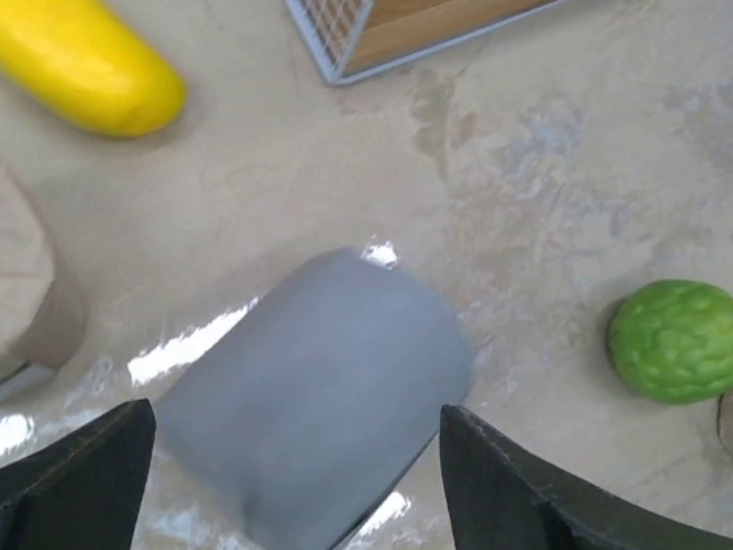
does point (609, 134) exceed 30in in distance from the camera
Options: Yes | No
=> No
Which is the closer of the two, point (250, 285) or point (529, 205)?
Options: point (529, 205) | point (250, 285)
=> point (250, 285)
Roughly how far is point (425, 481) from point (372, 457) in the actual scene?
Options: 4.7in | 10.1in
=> 4.7in
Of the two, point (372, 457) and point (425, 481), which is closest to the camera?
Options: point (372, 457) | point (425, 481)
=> point (372, 457)
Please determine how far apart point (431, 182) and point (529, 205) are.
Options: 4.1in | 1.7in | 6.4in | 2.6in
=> 2.6in
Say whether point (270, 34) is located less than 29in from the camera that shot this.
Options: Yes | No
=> Yes
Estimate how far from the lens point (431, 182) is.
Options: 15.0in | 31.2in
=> 15.0in
